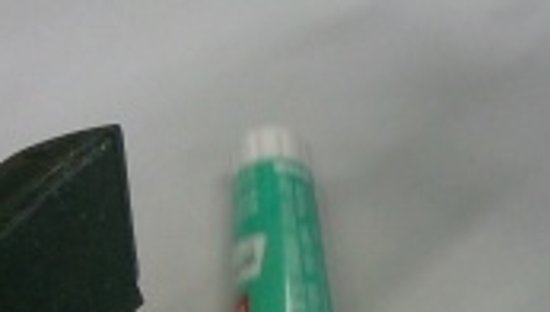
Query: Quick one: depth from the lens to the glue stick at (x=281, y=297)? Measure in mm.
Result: Maybe 174 mm.
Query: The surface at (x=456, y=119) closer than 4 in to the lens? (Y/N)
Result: N.
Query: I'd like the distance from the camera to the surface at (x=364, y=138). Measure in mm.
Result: 249 mm, roughly.
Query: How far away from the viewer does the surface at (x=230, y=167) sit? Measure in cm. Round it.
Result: It's roughly 24 cm from the lens.
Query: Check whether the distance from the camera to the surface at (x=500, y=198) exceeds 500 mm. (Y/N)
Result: N.
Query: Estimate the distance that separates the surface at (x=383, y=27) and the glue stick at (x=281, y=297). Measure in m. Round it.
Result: They're about 0.16 m apart.
